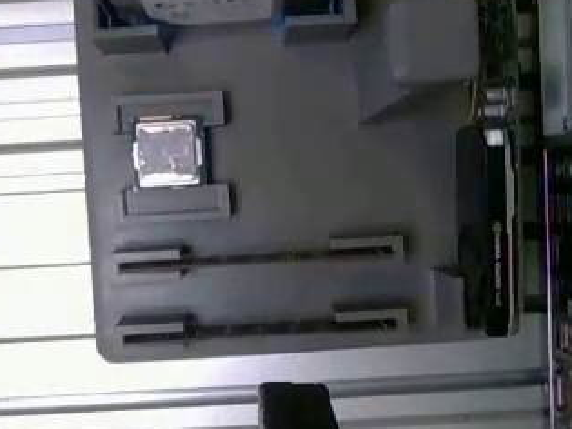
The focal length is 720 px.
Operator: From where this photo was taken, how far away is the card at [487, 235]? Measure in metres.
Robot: ~0.310 m
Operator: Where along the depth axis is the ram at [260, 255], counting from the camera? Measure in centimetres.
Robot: ~37.0 cm
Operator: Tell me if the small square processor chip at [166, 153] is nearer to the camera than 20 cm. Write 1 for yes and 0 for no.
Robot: 0
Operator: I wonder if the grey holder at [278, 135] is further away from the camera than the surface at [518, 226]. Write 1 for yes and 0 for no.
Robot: 1
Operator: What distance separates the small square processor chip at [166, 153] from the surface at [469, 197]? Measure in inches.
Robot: ~5.8 in
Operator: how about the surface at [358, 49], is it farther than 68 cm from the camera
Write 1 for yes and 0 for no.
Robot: 0
